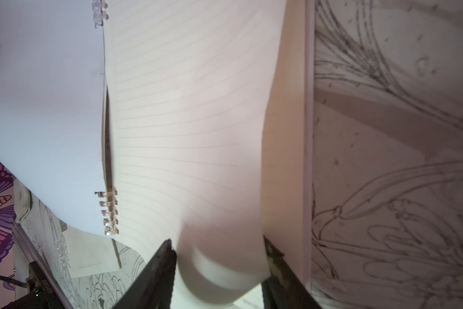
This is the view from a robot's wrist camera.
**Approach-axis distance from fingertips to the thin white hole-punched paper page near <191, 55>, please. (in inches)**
1.8 in

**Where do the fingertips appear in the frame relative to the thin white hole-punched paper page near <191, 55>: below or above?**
below

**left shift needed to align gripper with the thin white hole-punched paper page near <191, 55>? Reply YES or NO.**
YES

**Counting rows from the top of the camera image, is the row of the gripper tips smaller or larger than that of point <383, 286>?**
smaller

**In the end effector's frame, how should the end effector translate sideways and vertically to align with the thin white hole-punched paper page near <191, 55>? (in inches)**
0.6 in to the left and 3.5 in up

